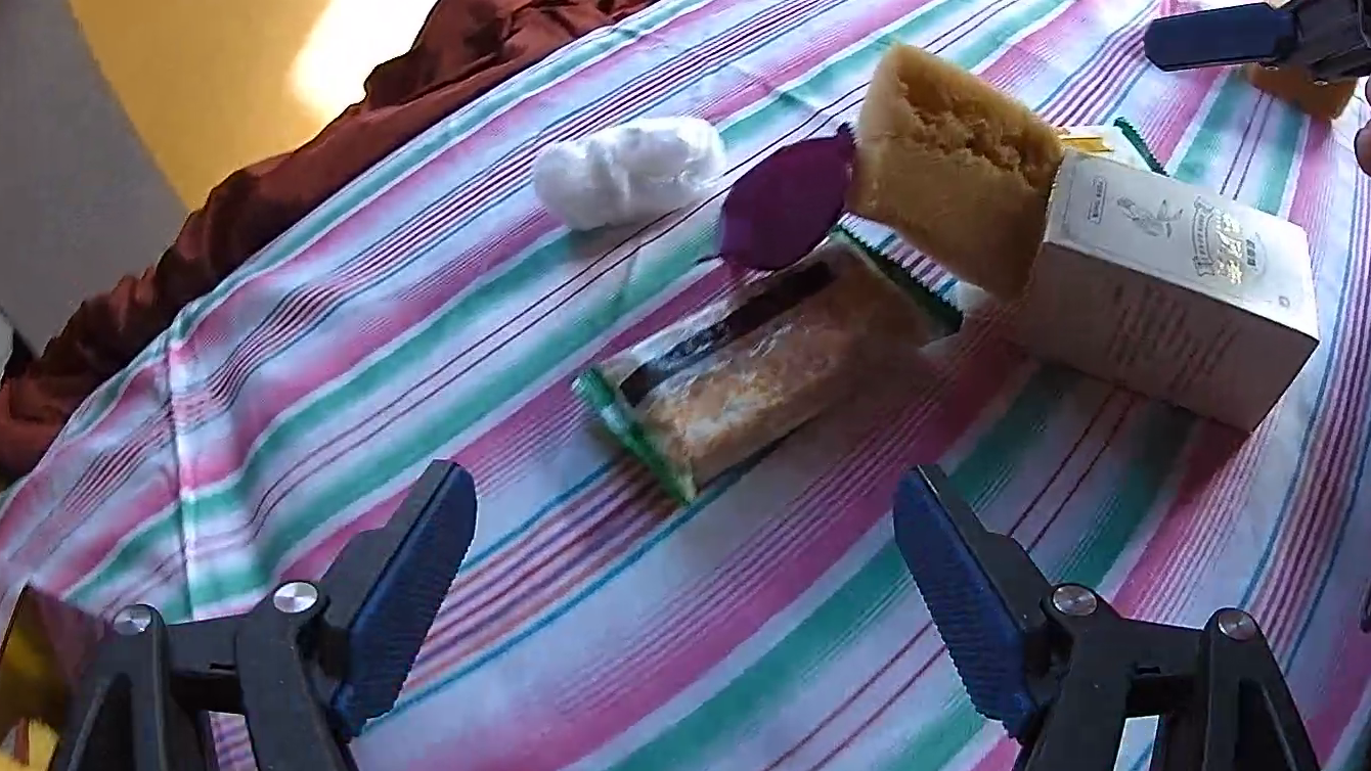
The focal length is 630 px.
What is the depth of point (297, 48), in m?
0.672
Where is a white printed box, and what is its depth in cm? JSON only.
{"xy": [1179, 287], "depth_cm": 13.4}
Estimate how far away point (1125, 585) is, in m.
0.130
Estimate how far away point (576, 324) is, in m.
0.235
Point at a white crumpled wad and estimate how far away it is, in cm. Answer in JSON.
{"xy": [631, 170], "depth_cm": 24.4}
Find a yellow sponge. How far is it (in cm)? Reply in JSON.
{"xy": [954, 185], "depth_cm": 17.2}
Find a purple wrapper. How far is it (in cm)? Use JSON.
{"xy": [790, 206], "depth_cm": 18.9}
